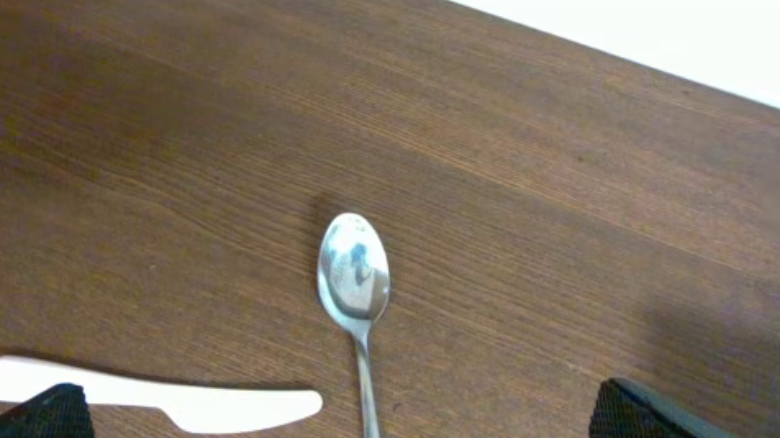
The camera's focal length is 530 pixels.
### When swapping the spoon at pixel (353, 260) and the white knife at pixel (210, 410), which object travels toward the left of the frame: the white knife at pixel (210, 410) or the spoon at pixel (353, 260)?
The spoon.

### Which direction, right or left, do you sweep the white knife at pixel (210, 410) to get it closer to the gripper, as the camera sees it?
Right.

